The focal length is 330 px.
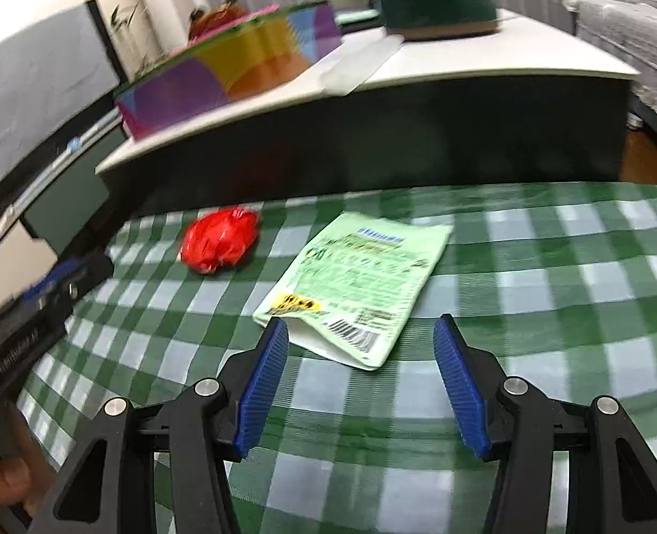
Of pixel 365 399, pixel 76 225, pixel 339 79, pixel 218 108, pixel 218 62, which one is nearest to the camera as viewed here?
pixel 365 399

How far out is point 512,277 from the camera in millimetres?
177

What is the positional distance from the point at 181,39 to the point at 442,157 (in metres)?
1.884

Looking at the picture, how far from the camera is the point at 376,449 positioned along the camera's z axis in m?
0.140

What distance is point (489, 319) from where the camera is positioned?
6.53 inches

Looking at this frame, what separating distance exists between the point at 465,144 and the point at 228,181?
8.63 inches

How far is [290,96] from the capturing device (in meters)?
0.231

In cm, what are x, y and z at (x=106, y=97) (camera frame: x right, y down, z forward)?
(-105.2, -74.5, 111.9)

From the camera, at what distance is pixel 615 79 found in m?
0.133

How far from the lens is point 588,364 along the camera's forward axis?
0.406 ft

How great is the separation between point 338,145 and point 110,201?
138.5 centimetres

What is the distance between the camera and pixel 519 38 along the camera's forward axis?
0.225 meters

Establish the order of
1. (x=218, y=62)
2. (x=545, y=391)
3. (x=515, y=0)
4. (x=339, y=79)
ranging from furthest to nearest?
1. (x=515, y=0)
2. (x=218, y=62)
3. (x=339, y=79)
4. (x=545, y=391)

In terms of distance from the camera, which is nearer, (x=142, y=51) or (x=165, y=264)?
(x=165, y=264)

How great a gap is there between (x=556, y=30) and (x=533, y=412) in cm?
41.7

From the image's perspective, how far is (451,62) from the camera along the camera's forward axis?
0.193m

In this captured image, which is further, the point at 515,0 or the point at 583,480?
the point at 515,0

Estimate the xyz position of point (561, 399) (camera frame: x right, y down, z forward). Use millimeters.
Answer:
(109, 67, 120)

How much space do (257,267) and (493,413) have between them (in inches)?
8.64

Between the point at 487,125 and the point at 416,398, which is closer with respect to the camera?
the point at 416,398

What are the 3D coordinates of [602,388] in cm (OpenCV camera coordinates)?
(13.2, 6.4, 11.2)

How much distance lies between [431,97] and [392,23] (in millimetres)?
169

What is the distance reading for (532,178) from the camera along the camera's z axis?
21.7 centimetres
